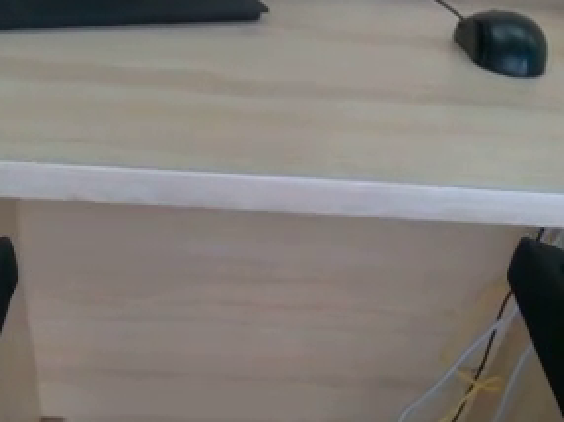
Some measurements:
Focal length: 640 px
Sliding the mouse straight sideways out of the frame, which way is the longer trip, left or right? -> left
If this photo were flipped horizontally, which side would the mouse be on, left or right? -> left
